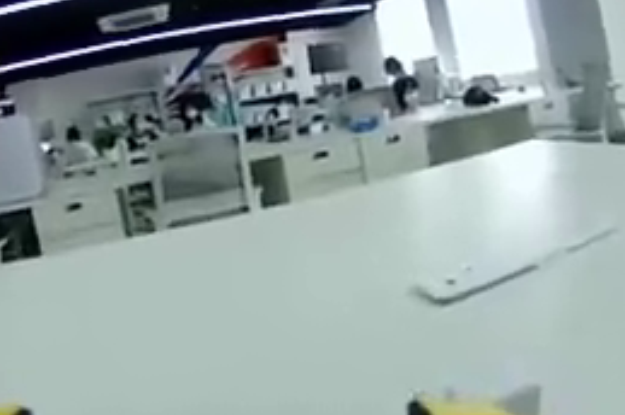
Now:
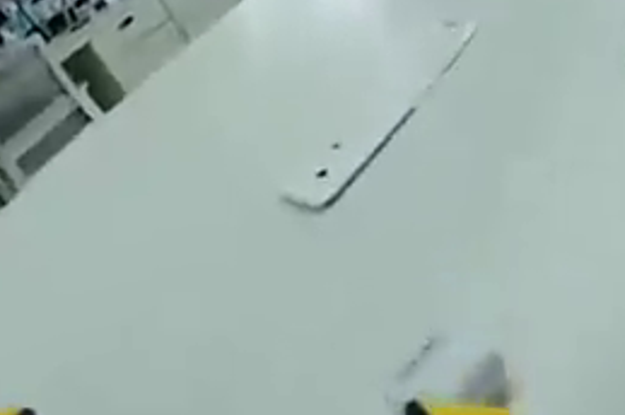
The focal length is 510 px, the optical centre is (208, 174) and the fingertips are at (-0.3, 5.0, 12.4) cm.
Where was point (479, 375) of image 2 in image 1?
[511, 399]
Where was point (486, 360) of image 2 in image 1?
[524, 390]
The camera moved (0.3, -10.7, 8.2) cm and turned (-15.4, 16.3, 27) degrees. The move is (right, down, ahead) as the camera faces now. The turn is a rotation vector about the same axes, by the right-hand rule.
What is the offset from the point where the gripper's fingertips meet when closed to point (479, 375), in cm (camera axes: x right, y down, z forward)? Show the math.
In image 1: (511, 399)
Lens distortion: too large to triangulate
Depth by eye ≈ 18.6 cm
Right of the camera ≈ 11.8 cm
Down from the camera ≈ 8.7 cm
Offset = (right, down, depth) − fingertips = (11.8, 8.7, 18.6) − (-0.3, 5.0, 12.4) = (12.1, 3.7, 6.2) cm
Is that point where the fingertips would close? no
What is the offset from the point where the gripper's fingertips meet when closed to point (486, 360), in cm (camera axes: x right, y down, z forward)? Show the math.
In image 1: (524, 390)
Lens distortion: too large to triangulate
Depth by eye ≈ 18.6 cm
Right of the camera ≈ 12.0 cm
Down from the camera ≈ 8.1 cm
Offset = (right, down, depth) − fingertips = (12.0, 8.1, 18.6) − (-0.3, 5.0, 12.4) = (12.3, 3.1, 6.2) cm
Is that point where the fingertips would close? no
